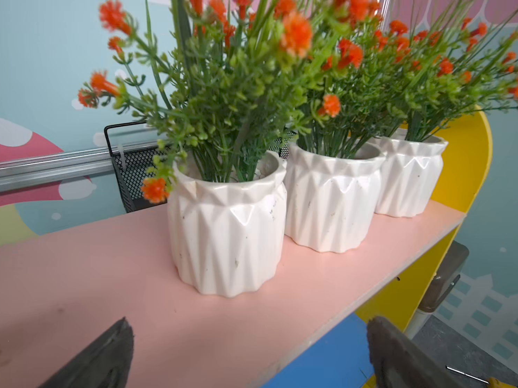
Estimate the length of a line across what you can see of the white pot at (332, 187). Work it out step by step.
Real size ~ 7.9 cm
Edge pixels: (329, 251), (335, 157)
Size in pixels = sqrt((335 - 329)**2 + (251 - 157)**2) = 94 px
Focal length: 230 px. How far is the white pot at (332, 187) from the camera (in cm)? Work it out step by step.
Depth = focal length * real size / size in pixels = 230 * 7.9 / 94 = 19.3 cm
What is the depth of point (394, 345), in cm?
7.5
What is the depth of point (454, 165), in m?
0.28
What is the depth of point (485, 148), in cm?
25.7
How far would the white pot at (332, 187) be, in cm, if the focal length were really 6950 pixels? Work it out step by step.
Depth = focal length * real size / size in pixels = 6950 * 7.9 / 94 = 584.1 cm
